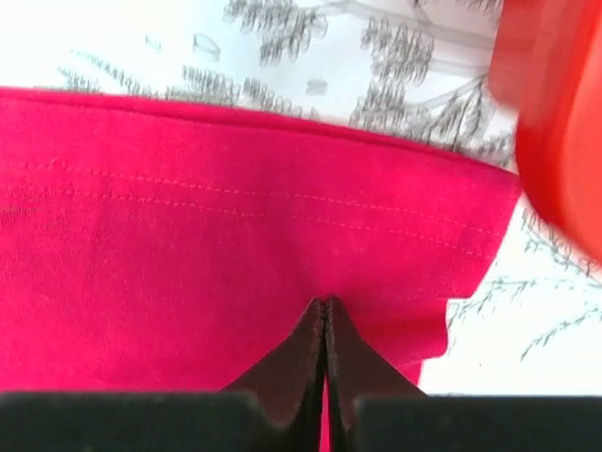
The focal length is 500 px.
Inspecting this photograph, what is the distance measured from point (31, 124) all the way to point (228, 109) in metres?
0.05

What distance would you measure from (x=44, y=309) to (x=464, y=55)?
0.453 ft

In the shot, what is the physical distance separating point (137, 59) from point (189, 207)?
0.130 ft

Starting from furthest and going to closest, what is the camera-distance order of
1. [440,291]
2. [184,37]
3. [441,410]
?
[440,291] > [184,37] > [441,410]

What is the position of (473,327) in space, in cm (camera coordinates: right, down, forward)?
(5.4, 3.2, 15.3)

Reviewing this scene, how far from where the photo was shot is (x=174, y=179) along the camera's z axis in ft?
0.45

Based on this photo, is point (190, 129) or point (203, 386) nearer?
point (190, 129)

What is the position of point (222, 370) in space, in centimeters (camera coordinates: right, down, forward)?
(-2.4, 4.5, 15.6)

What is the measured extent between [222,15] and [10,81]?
56 mm

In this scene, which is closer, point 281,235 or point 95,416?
point 95,416

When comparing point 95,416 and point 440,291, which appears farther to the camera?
point 440,291

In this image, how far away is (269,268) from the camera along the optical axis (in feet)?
0.48

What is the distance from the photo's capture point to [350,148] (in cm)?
13.4

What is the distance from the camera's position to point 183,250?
14.4 cm

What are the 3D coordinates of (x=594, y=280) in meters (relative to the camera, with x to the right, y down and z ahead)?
(0.090, 0.017, 0.148)

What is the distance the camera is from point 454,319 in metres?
0.15

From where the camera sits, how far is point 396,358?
0.15m

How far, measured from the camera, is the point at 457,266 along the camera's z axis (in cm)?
14.4

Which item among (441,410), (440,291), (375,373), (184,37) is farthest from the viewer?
(440,291)

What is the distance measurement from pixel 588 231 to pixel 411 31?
0.271 ft

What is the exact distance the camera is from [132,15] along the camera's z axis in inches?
4.93

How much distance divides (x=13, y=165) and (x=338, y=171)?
87 millimetres

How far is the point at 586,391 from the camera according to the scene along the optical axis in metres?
0.16
